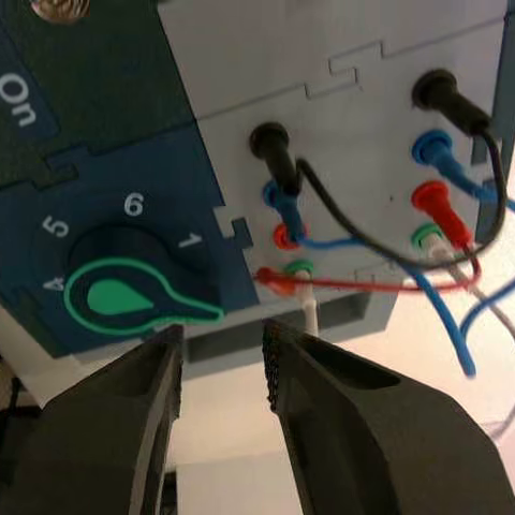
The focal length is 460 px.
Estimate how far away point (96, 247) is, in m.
0.179
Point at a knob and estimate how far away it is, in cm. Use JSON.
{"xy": [133, 292], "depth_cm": 18.1}
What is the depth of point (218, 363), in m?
0.255
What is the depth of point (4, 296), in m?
0.207
